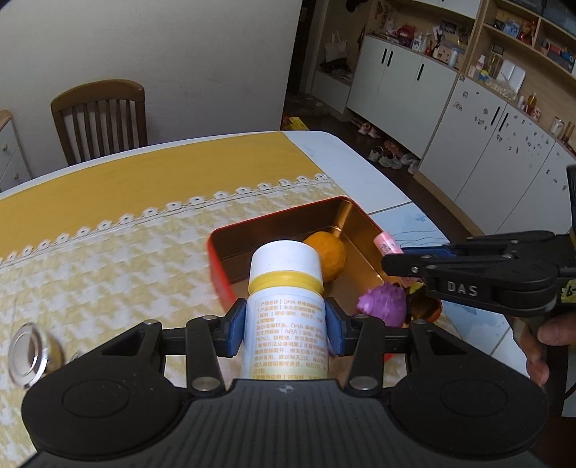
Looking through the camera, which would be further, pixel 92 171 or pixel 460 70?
pixel 460 70

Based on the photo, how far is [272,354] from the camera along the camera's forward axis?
0.348ft

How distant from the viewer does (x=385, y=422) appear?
0.153 ft

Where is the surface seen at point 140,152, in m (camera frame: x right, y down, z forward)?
(-0.269, -0.164, 0.432)

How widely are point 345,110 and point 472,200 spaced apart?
4.995 ft

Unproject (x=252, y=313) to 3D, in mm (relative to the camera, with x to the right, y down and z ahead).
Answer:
(-16, 35, 126)

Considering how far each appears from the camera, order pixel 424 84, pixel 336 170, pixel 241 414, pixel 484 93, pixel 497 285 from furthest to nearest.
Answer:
pixel 424 84, pixel 484 93, pixel 336 170, pixel 497 285, pixel 241 414

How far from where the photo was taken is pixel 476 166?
58.07 inches

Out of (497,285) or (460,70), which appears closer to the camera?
(497,285)

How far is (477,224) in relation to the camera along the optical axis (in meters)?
1.589

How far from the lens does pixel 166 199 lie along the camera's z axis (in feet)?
1.187

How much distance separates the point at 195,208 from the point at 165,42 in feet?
2.924

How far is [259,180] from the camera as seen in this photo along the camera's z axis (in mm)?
419

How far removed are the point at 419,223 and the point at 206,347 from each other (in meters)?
0.436

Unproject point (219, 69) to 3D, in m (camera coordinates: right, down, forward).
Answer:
(-0.281, -0.730, 0.962)

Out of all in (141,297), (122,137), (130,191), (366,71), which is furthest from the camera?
(366,71)

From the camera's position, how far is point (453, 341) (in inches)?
2.93

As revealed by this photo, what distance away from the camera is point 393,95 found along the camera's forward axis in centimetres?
187.5

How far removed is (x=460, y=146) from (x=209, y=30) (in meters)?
1.718

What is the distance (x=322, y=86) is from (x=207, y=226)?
2835mm

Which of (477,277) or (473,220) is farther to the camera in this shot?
(473,220)

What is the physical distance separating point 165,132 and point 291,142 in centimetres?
81.5

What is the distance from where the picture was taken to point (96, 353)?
0.062m
